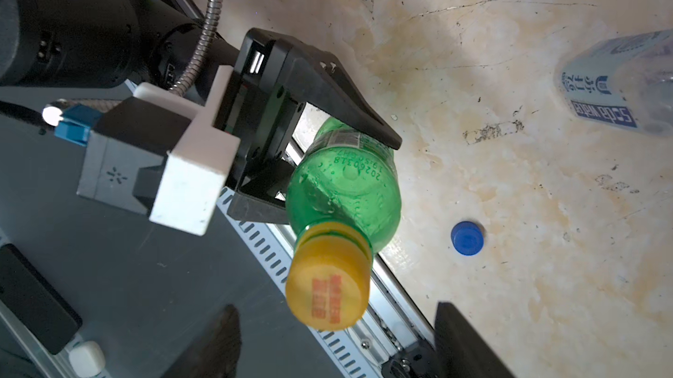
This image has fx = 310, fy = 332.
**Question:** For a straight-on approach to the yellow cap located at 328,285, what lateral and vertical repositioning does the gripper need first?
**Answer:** left: 0.004 metres; up: 0.005 metres

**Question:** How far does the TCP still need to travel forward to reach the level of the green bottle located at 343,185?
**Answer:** 0.064 metres

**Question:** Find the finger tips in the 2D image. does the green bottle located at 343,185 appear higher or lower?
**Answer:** higher

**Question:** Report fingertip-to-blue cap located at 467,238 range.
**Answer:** 0.279 metres

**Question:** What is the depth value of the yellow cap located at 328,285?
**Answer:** 0.103 metres

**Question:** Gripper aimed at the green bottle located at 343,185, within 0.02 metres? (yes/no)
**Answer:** yes

